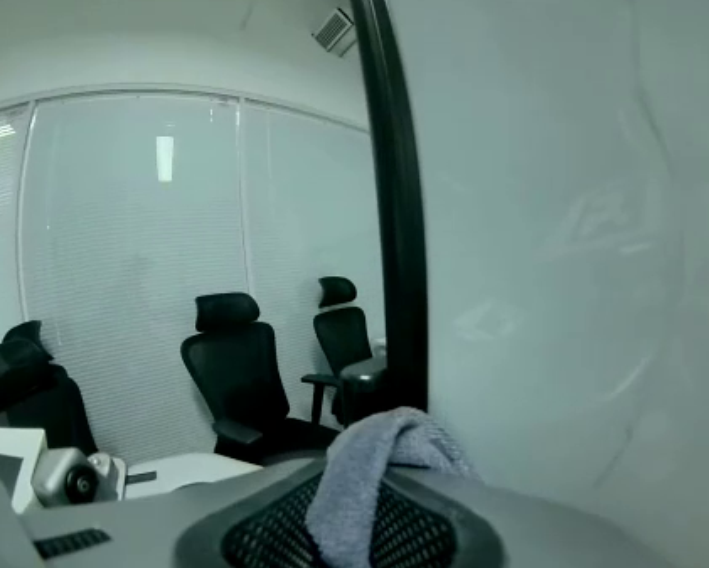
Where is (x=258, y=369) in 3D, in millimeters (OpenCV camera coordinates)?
(-474, 411, 1149)

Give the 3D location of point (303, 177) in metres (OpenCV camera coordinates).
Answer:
(-0.297, -0.648, 1.520)

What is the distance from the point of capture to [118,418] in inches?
32.03

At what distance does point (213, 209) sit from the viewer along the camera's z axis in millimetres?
1201

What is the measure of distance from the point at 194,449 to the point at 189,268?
941 mm

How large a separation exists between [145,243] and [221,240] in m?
0.366

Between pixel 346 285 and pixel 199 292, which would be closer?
pixel 199 292

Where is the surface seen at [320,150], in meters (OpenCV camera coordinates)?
(-0.208, -0.864, 1.602)

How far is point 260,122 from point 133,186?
2.543 ft

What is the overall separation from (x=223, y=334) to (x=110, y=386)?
61.3 centimetres

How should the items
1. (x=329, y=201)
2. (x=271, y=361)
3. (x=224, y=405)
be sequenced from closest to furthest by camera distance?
(x=224, y=405), (x=271, y=361), (x=329, y=201)

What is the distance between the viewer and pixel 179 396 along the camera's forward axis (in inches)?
39.96

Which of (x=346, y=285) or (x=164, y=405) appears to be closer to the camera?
(x=164, y=405)

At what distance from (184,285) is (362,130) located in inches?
63.01

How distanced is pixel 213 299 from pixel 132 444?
33.40 inches

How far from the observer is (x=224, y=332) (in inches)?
42.46

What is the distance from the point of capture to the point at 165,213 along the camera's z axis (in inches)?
41.81

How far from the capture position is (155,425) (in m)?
0.919

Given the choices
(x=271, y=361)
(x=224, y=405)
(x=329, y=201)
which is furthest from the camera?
(x=329, y=201)

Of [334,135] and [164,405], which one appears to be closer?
[164,405]

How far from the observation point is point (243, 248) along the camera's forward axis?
128.5 centimetres

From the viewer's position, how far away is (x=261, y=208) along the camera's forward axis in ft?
4.449

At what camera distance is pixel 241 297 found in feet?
3.895
